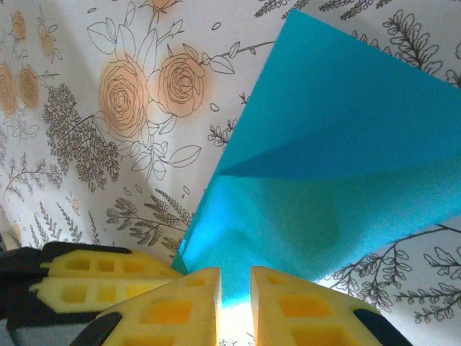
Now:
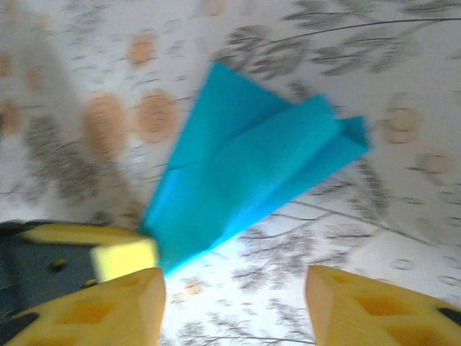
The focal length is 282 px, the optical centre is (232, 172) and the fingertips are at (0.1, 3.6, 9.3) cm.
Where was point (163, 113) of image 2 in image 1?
[190, 77]
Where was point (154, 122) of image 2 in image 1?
[180, 88]
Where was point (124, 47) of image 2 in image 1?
out of view
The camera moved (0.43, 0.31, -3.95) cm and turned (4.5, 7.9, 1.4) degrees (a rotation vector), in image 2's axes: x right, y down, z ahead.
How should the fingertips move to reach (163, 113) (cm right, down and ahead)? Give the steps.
Same point in image 1: (190, 77)
Lens distortion: small
With the camera's turn undone = (190, 77) rotated by (-4.5, -7.9, -1.4) degrees = (149, 100)
Disparity in x = 149 - 163 = -14 px
Pixels from centre = 149 - 232 = -83 px
Depth = (focal length · move right - pixels from centre · move ahead) / disparity = (282 · 0.43 - (-83) · (-3.95)) / (-14) = (121.26 - 327.85) / (-14) = -206.59 / (-14) = 14.8 cm
Right of the camera = (x - centre x) · depth / focal length = (163 - 232) · 14.8 / 282 = -3.6 cm
Down from the camera = (y - centre y) · depth / focal length = (113 - 172) · 14.8 / 282 = -3.1 cm
From the fingertips = (right, down, depth) - fingertips = (-3.6, -3.1, 14.8) - (0.1, 3.6, 9.3) = (-3.7, -6.7, 5.5) cm
Between the fingers? no
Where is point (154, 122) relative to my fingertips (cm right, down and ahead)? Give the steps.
Same point in image 1: (180, 88)
Lens distortion: small
With the camera's turn undone = (180, 88) rotated by (-4.5, -7.9, -1.4) degrees = (138, 111)
Disparity in x = 138 - 154 = -16 px
Pixels from centre = 138 - 232 = -94 px
Depth = (focal length · move right - pixels from centre · move ahead) / disparity = (282 · 0.43 - (-94) · (-3.95)) / (-16) = (121.26 - 371.3) / (-16) = -250.04 / (-16) = 15.6 cm
Right of the camera = (x - centre x) · depth / focal length = (154 - 232) · 15.6 / 282 = -4.3 cm
Down from the camera = (y - centre y) · depth / focal length = (122 - 172) · 15.6 / 282 = -2.8 cm
From the fingertips = (right, down, depth) - fingertips = (-4.3, -2.8, 15.6) - (0.1, 3.6, 9.3) = (-4.4, -6.4, 6.3) cm
Between the fingers? no
